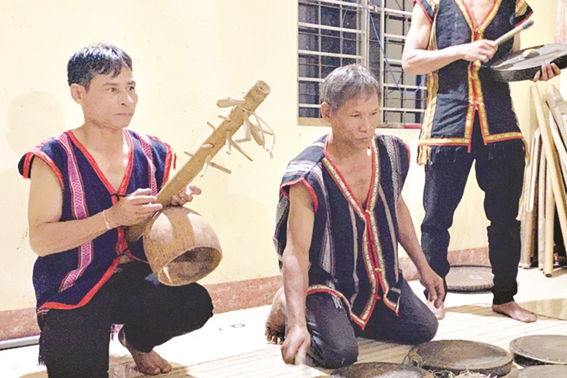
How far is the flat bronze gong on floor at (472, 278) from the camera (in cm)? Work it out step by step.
Edge pixels: (445, 278), (493, 278)
Actual size ≈ 30.2 cm
Size in the image = 493 - 445 = 48 px
Focal length ≈ 650 px
Depth = focal length * actual size / size in the image = 650 * 30.2 / 48 = 409.0 cm
